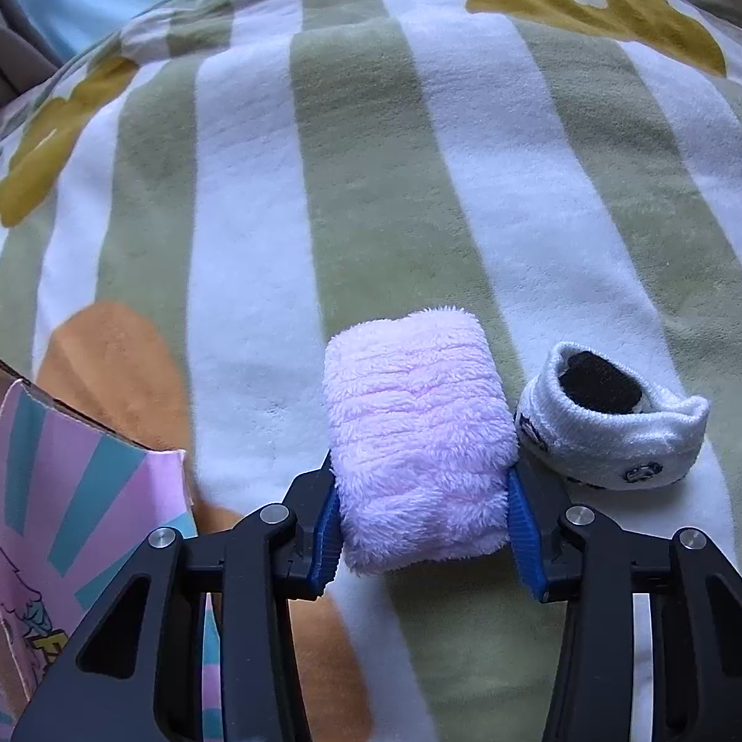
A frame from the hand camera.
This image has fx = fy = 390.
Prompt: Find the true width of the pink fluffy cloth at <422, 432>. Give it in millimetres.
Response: 47 millimetres

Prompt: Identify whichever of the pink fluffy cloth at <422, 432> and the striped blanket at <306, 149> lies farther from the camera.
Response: The striped blanket

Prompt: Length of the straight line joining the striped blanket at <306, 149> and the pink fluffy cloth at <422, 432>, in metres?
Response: 0.16 metres

